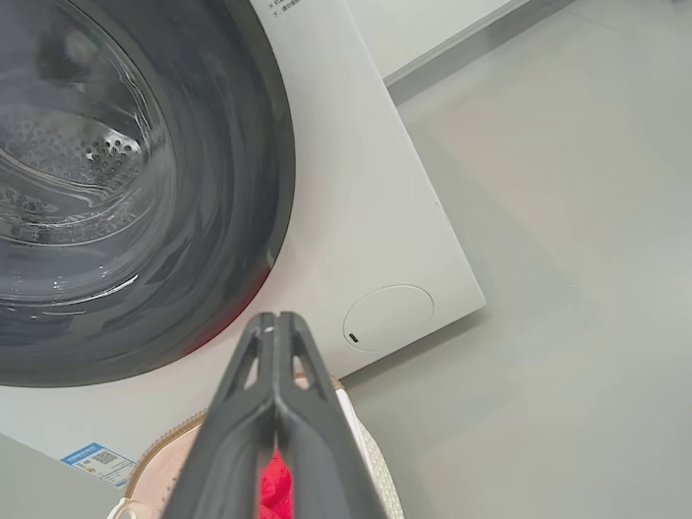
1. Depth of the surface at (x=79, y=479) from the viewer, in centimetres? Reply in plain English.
Relative to the camera, the surface at (x=79, y=479) sits at a depth of 80.5 centimetres.
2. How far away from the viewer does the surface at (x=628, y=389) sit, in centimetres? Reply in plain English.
The estimated depth of the surface at (x=628, y=389) from the camera is 50.0 centimetres.
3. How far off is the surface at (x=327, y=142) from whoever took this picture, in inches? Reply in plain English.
In this image, the depth of the surface at (x=327, y=142) is roughly 18.0 inches.
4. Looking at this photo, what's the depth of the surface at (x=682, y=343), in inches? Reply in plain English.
The distance between the lens and the surface at (x=682, y=343) is 20.1 inches.
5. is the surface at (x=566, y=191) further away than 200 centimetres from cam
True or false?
False
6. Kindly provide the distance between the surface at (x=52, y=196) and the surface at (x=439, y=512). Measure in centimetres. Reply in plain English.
Going straight from the surface at (x=52, y=196) to the surface at (x=439, y=512) covers 50.7 centimetres.
